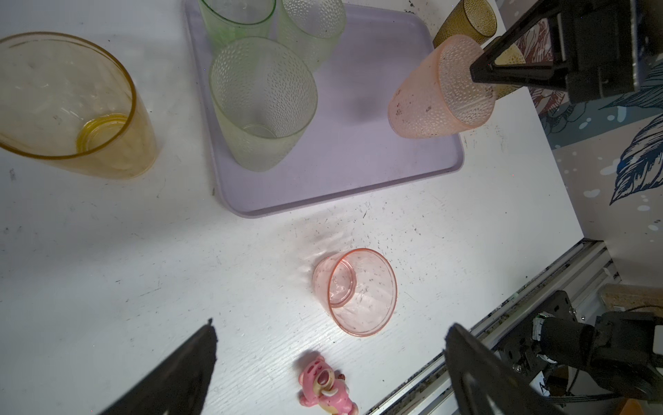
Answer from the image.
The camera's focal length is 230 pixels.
Tell me whether the smooth pink tumbler at (355, 291) sits left of the fingers.

No.

